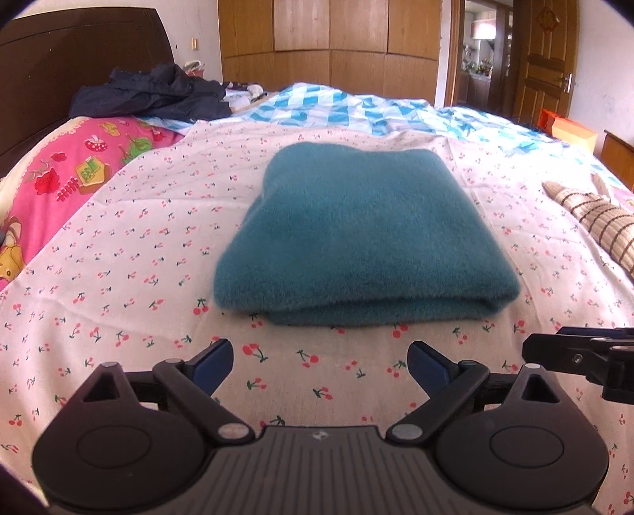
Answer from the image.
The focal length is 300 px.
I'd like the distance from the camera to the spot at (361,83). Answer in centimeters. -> 185.1
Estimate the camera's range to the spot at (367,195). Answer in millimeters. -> 237
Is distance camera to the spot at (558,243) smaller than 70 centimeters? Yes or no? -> yes
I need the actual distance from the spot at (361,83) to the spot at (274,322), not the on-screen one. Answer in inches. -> 87.5
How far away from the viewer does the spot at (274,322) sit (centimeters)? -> 21.1
